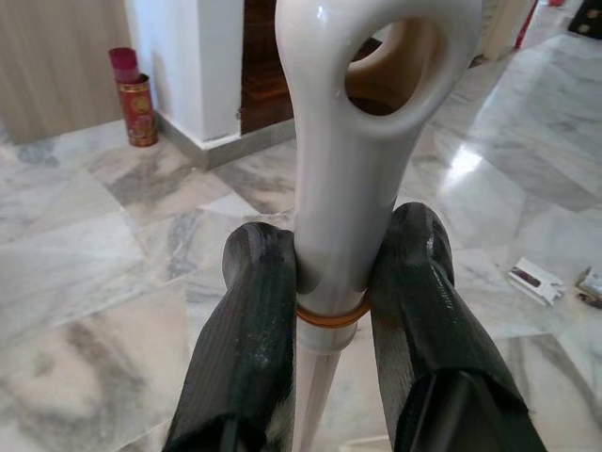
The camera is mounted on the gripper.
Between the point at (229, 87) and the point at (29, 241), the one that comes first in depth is the point at (29, 241).
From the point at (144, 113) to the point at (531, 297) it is 1.330 m.
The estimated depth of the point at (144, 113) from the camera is 1.266 m.
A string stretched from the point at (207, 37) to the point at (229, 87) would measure 0.170 m.
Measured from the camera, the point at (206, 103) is 1.151 m away.
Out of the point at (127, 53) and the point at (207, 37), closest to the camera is the point at (207, 37).
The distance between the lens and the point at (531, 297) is 1.088 m.
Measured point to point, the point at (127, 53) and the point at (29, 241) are 0.628 m apart.
